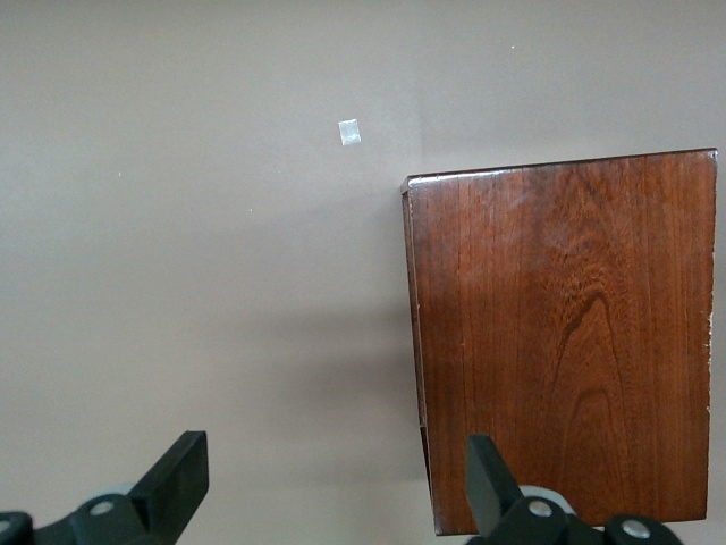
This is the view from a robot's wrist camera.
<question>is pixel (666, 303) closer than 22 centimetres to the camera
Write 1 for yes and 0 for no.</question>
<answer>0</answer>
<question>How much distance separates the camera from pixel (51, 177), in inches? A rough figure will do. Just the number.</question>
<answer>23</answer>
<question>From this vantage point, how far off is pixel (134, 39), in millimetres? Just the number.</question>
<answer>559</answer>
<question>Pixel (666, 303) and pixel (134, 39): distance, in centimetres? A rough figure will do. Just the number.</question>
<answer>67</answer>
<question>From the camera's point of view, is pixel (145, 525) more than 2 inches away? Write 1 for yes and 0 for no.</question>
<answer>1</answer>
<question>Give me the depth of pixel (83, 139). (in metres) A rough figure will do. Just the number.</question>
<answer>0.58</answer>
